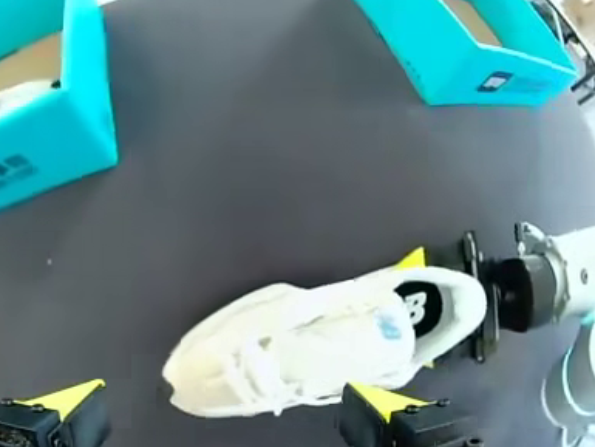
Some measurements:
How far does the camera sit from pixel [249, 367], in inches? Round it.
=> approx. 9 in
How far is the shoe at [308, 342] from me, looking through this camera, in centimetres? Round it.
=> approx. 23 cm
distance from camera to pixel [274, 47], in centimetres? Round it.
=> approx. 40 cm
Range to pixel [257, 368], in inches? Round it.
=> approx. 9 in
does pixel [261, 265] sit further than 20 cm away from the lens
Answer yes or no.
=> yes
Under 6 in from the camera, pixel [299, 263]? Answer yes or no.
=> no
